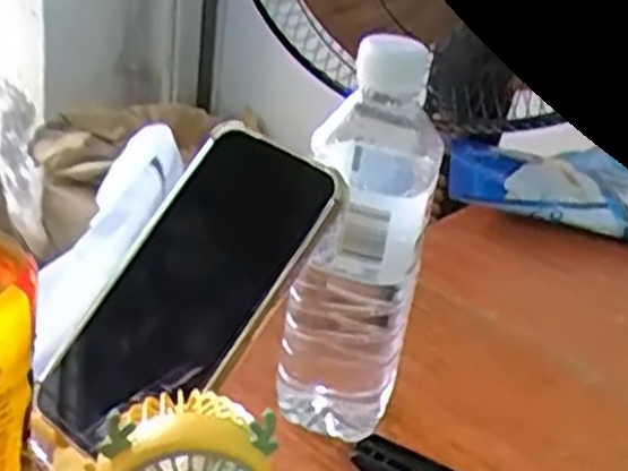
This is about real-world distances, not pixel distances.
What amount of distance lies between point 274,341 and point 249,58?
111.4 centimetres

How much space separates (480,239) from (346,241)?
32.6cm

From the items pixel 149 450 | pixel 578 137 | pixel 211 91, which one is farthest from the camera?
pixel 211 91

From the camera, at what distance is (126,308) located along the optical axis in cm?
42.4

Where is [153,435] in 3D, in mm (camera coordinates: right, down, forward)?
(-58, 72, 320)

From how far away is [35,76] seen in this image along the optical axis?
1638mm

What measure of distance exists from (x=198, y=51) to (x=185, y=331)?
1.155 metres

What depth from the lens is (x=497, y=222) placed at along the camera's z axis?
769 mm

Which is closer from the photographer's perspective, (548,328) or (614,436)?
(614,436)

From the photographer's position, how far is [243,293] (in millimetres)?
400

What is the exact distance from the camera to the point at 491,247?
725 mm

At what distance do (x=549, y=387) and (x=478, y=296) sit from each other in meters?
0.105

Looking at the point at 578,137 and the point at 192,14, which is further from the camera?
the point at 192,14

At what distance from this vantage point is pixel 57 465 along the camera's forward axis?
0.430 meters

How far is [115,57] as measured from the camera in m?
1.667

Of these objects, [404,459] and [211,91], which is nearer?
[404,459]

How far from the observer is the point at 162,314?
0.415 metres

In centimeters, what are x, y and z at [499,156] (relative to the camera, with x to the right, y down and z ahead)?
(15.7, -6.7, 75.7)

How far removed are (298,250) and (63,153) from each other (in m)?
0.894

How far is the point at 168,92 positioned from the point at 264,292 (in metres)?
1.158

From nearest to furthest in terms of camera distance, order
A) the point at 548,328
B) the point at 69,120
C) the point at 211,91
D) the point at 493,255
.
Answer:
the point at 548,328, the point at 493,255, the point at 69,120, the point at 211,91

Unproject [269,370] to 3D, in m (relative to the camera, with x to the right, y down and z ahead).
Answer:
(-0.025, 0.076, 0.495)

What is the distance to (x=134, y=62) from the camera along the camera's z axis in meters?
1.688
